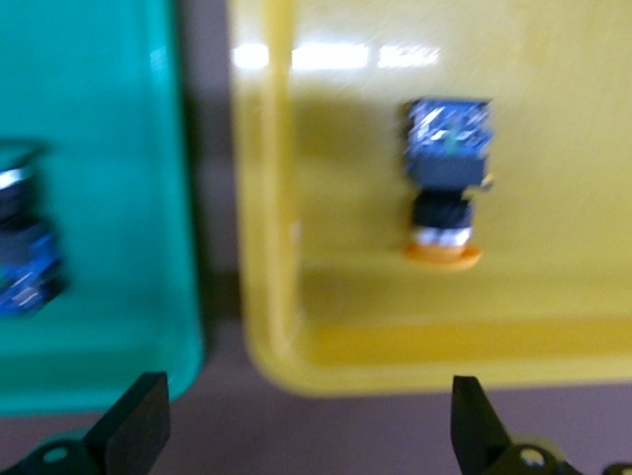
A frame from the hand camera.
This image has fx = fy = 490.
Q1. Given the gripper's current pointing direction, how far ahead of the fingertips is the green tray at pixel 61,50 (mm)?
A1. Looks like 73 millimetres.

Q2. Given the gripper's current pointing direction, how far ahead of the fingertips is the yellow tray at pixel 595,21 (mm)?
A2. Looks like 87 millimetres.

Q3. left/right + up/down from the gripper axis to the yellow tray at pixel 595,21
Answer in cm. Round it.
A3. Go 13 centimetres right and 14 centimetres up.

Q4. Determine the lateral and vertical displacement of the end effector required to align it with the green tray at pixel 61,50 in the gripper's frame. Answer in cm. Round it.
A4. Shift 12 centimetres left and 13 centimetres up.

